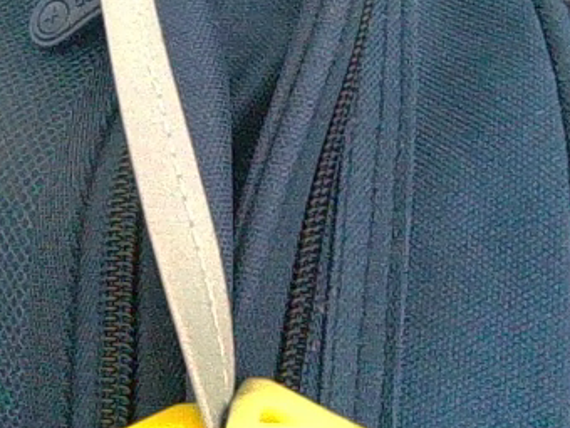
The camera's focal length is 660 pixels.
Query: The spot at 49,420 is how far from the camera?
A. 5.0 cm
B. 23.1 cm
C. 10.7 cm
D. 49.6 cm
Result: C. 10.7 cm
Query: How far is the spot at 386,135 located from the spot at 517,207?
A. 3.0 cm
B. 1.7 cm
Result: A. 3.0 cm
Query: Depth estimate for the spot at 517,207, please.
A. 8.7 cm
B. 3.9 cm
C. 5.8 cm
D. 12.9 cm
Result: D. 12.9 cm
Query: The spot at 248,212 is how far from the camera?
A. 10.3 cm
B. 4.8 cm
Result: A. 10.3 cm
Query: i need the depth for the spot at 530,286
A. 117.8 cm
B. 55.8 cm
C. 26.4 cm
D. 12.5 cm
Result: D. 12.5 cm
